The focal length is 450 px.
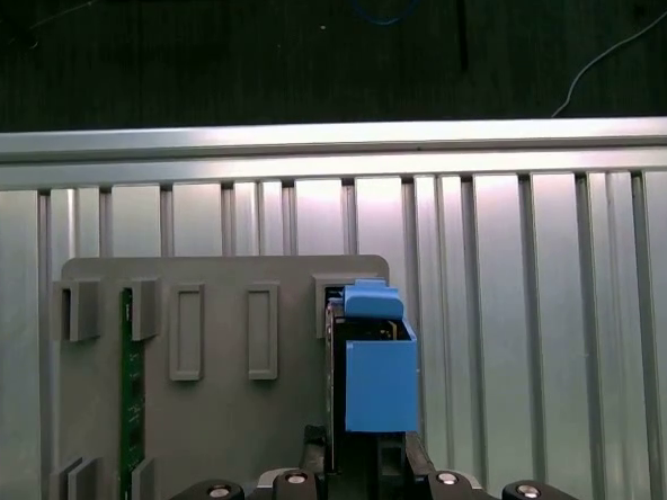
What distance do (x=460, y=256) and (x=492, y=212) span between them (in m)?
0.04

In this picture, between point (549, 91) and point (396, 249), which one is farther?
point (549, 91)

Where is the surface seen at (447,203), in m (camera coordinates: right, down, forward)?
(0.077, -0.031, 0.298)

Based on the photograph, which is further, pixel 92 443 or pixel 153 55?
pixel 153 55

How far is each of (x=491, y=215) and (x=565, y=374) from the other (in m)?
0.12

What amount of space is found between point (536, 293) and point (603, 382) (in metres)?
0.07

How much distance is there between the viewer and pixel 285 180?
11.63 inches

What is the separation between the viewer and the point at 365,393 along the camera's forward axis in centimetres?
11.7

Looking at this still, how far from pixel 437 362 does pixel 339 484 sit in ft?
0.60

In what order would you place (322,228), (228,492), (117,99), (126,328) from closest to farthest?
1. (228,492)
2. (126,328)
3. (322,228)
4. (117,99)

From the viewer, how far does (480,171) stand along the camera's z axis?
300mm

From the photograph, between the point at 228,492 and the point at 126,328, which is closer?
the point at 228,492

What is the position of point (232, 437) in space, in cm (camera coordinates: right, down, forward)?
(-6.3, 11.8, 27.7)

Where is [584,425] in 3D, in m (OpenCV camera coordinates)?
(0.168, 0.117, 0.294)

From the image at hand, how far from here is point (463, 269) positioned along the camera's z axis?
0.30 metres

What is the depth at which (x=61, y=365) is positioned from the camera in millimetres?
276

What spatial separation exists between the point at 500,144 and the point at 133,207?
0.813ft

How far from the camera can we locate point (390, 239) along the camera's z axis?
295 millimetres

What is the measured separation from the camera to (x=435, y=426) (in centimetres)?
29.0

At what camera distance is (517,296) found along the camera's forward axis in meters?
0.30

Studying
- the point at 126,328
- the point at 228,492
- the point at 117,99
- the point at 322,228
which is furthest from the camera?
the point at 117,99

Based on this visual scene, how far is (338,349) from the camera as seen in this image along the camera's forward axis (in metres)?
0.13

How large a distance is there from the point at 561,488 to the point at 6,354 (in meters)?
0.37
